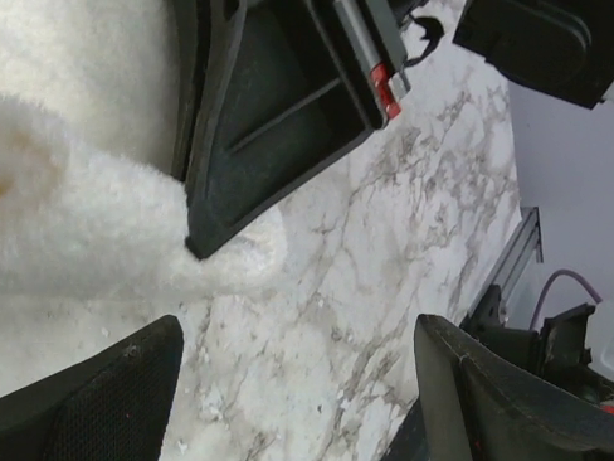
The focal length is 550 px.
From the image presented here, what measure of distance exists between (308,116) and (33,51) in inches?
3.82

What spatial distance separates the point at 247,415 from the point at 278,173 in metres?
0.144

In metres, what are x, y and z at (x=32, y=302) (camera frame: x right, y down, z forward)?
(-0.095, 0.025, 0.190)

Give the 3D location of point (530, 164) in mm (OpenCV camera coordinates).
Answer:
(316, -93, 765)

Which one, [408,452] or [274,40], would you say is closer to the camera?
[274,40]

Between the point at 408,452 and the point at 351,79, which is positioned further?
the point at 408,452

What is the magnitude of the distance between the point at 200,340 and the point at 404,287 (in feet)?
0.737

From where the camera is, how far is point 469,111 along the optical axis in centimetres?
57.0

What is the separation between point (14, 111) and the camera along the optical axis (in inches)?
4.88

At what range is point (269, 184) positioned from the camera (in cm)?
19.8

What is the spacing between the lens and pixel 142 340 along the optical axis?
12.0 cm

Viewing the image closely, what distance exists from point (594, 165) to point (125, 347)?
2.443 feet

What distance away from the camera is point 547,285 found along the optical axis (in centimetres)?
81.2

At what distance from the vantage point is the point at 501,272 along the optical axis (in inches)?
26.19

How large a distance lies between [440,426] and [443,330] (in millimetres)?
22

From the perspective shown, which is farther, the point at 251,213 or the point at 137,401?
the point at 251,213

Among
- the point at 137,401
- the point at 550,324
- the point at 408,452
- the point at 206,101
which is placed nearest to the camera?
the point at 137,401

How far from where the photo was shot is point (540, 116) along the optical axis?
725 millimetres

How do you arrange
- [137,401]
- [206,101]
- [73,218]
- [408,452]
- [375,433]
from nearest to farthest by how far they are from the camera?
1. [137,401]
2. [73,218]
3. [206,101]
4. [375,433]
5. [408,452]

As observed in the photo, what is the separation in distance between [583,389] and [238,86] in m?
0.448

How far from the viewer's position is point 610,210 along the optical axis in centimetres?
73.5

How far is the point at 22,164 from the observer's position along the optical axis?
0.127m

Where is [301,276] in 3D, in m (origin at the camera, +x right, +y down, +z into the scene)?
(-0.003, 0.027, 0.321)
